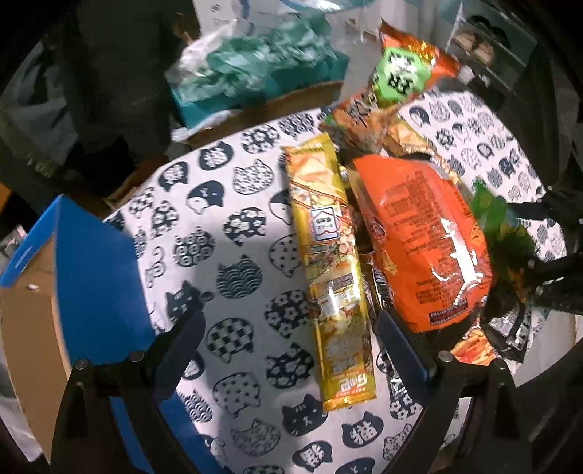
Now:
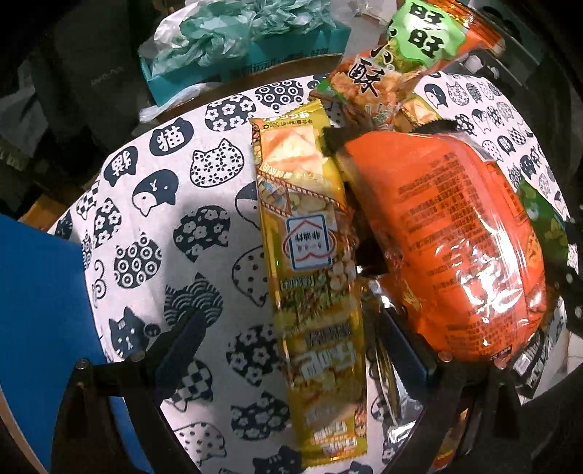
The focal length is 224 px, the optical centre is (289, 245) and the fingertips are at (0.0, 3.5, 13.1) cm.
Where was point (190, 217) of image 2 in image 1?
[235, 215]
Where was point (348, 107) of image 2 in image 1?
[347, 135]
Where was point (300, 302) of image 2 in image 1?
[320, 261]
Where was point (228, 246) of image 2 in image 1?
[265, 235]
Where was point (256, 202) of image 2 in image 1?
[284, 204]
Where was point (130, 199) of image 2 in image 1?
[185, 202]
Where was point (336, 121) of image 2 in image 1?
[339, 144]
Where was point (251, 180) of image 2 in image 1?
[279, 190]
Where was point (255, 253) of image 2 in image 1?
[285, 240]
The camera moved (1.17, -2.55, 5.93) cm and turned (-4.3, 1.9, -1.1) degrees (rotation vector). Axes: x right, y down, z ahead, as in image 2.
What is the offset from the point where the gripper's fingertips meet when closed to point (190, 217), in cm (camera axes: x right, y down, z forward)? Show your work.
Same point in image 1: (235, 215)
Lens distortion: too large to triangulate
Depth ≈ 14.3 cm
Right of the camera ≈ -6.9 cm
Down from the camera ≈ -2.0 cm
Offset = (right, down, depth) - fingertips = (-6.9, -2.0, 14.3) - (0.0, 3.5, 13.1) = (-6.9, -5.5, 1.2) cm
Between the fingers? no
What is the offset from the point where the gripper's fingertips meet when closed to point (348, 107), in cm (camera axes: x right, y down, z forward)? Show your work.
Same point in image 1: (347, 135)
Lens distortion: too large to triangulate
Depth ≈ 14.0 cm
Right of the camera ≈ 4.4 cm
Down from the camera ≈ -10.4 cm
Offset = (right, down, depth) - fingertips = (4.4, -10.4, 14.0) - (0.0, 3.5, 13.1) = (4.4, -13.9, 0.9) cm
Between the fingers? no
